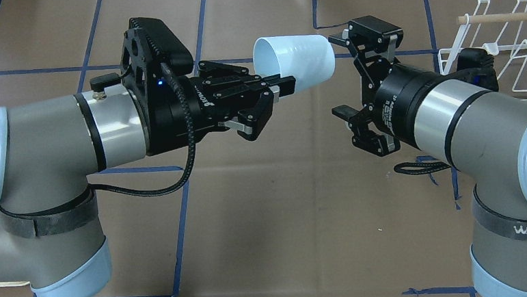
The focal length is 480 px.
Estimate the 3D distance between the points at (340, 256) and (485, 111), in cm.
47.4
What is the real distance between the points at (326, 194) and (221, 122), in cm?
39.9
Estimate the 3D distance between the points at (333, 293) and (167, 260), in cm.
29.3
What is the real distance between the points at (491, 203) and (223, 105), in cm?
27.6
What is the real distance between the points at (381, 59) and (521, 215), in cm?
21.1
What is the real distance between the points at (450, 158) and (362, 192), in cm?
44.3
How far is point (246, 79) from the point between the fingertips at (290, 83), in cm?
5.6
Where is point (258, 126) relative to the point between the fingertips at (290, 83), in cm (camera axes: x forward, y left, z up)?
-6.2, 3.2, -5.7
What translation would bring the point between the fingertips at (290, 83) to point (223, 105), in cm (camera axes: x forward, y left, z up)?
-7.0, 6.8, -3.5
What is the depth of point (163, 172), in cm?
89.5
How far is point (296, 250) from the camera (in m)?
0.82
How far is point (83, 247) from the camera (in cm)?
45.3
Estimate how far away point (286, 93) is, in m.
0.55
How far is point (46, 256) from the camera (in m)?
0.44
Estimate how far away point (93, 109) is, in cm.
42.4
